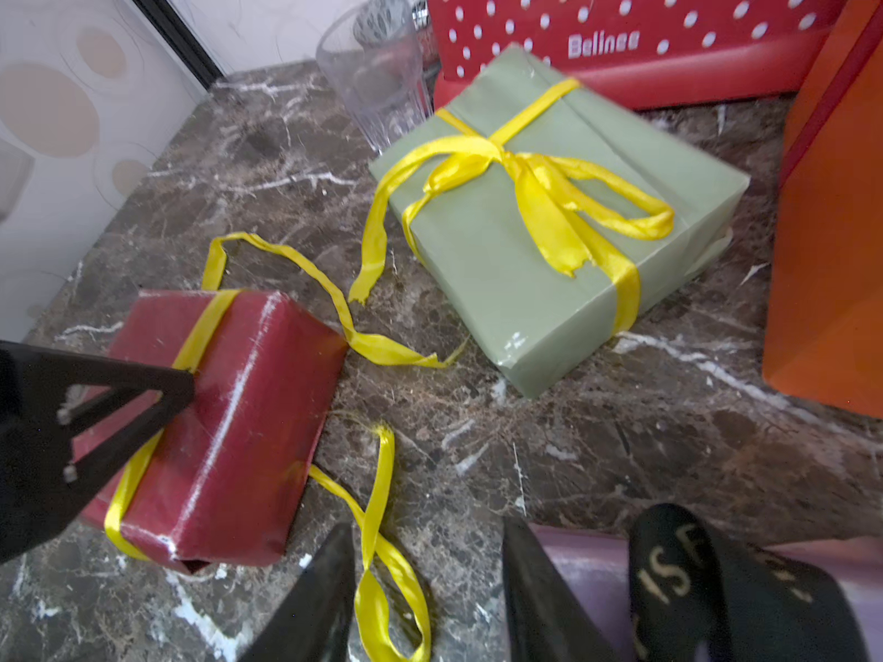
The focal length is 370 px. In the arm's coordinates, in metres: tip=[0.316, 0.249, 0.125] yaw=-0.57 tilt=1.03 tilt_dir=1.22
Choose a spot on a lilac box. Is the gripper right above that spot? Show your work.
Lilac box: pixel (587, 567)
Spot straight below the gripper: (505, 551)
Offset right in the image ≈ 0.037 m
Offset up in the image ≈ -0.006 m
Image right, in the arm's axes = (cos(yaw), sin(yaw)) = (cos(-0.57), sin(-0.57)) = (0.842, -0.540)
Image up, in the arm's axes = (-sin(yaw), cos(yaw)) = (0.540, 0.842)
Move = offset right × image right + offset up × image up = 0.037 × (0.842, -0.540) + (-0.006) × (0.540, 0.842) = (0.028, -0.025) m
New position = tip + move = (0.316, 0.249) + (0.028, -0.025) = (0.344, 0.224) m
Distance to move = √(0.028² + (-0.025)²) = 0.038 m
Lined up (within 0.02 m)? 0.038 ≥ 0.02, so no
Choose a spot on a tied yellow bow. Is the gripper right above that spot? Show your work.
Tied yellow bow: pixel (530, 183)
Spot straight below the gripper: (505, 551)
Offset right in the image ≈ 0.041 m
Offset up in the image ≈ 0.147 m
Image right, in the arm's axes = (cos(yaw), sin(yaw)) = (cos(-0.57), sin(-0.57)) = (0.842, -0.540)
Image up, in the arm's axes = (-sin(yaw), cos(yaw)) = (0.540, 0.842)
Move = offset right × image right + offset up × image up = 0.041 × (0.842, -0.540) + 0.147 × (0.540, 0.842) = (0.114, 0.102) m
New position = tip + move = (0.316, 0.249) + (0.114, 0.102) = (0.430, 0.351) m
Distance to move = √(0.114² + 0.102²) = 0.153 m
Lined up (within 0.02 m)? 0.153 ≥ 0.02, so no
